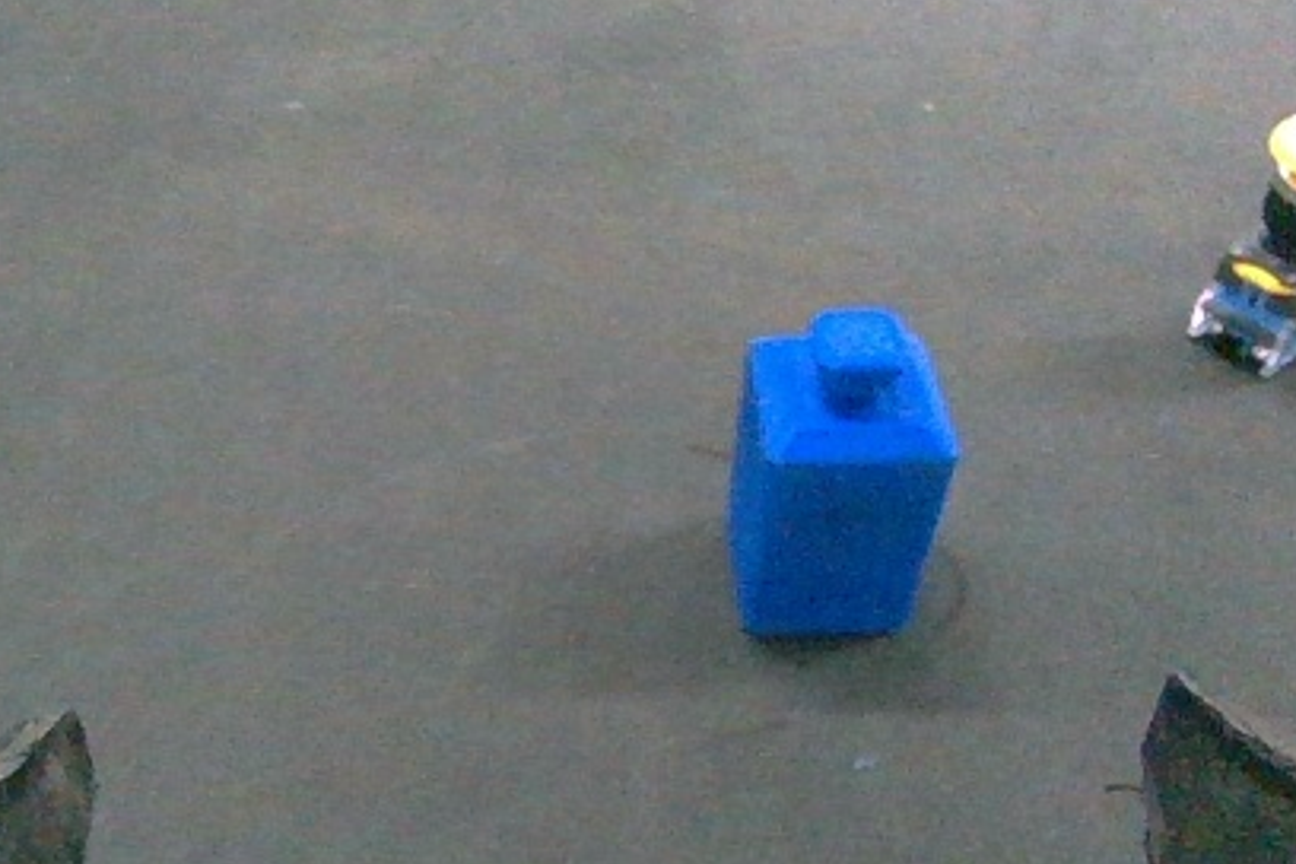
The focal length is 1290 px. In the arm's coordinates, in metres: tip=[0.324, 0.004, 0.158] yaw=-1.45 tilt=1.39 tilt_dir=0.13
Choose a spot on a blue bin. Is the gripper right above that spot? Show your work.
Blue bin: at (843, 436)
Spot straight below the gripper: below the image
Offset right in the image ≈ 0.071 m
Offset up in the image ≈ 0.179 m
Image right, in the arm's axes = (cos(yaw), sin(yaw)) = (cos(-1.45), sin(-1.45)) = (0.121, -0.993)
Image up, in the arm's axes = (-sin(yaw), cos(yaw)) = (0.993, 0.121)
Move = offset right × image right + offset up × image up = 0.071 × (0.121, -0.993) + 0.179 × (0.993, 0.121) = (0.186, -0.049) m
Goal = tip + move = (0.324, 0.004) + (0.186, -0.049) = (0.510, -0.045) m
Length of the move = √(0.186² + (-0.049)²) = 0.192 m
Lined up (within 0.02 m)? 0.192 ≥ 0.02, so no
